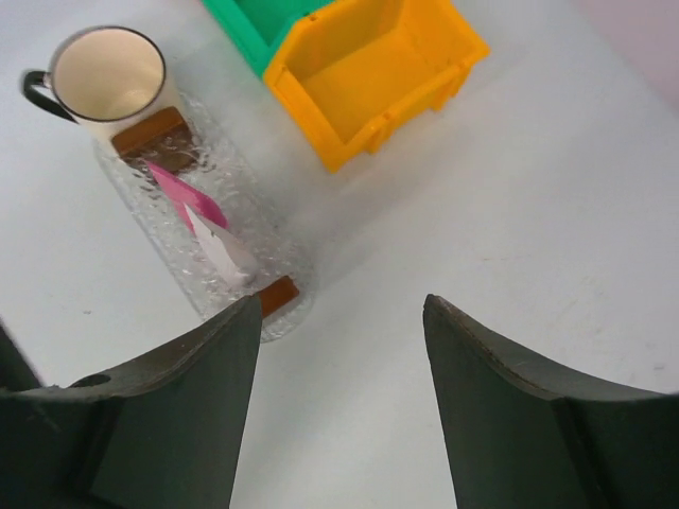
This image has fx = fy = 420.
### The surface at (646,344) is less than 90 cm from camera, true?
yes

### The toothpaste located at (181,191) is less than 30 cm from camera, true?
yes

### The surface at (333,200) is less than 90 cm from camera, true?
yes

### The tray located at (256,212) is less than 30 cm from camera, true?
no

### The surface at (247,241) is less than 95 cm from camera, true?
yes

